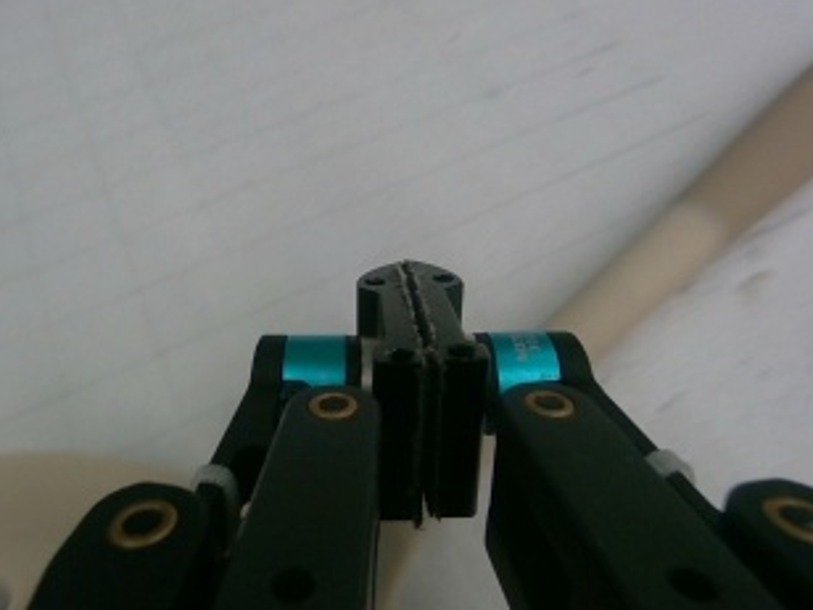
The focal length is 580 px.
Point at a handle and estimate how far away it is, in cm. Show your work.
Location: (711, 202)
Edges: (715, 159), (765, 217)
Size in pixels = √((765 − 715)² + (217 − 159)²) = 77 px
Actual size ≈ 2.0 cm
Depth = focal length × actual size / size in pixels = 580 × 2.0 / 77 = 15.1 cm
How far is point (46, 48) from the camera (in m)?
0.20
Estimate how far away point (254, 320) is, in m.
0.14
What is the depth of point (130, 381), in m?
0.13
